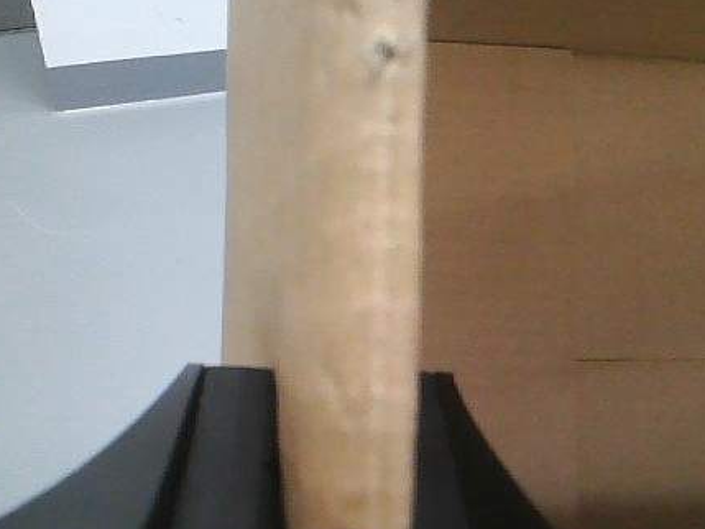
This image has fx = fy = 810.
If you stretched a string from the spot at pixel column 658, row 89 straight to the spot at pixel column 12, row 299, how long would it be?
1.233 m
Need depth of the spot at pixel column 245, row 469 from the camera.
0.089 m
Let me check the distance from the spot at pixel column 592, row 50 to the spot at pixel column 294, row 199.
0.282 m
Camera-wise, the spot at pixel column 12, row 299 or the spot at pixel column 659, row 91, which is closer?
The spot at pixel column 659, row 91
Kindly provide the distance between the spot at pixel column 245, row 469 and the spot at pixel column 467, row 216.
0.255 m
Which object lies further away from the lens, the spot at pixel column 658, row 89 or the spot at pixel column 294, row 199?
The spot at pixel column 658, row 89
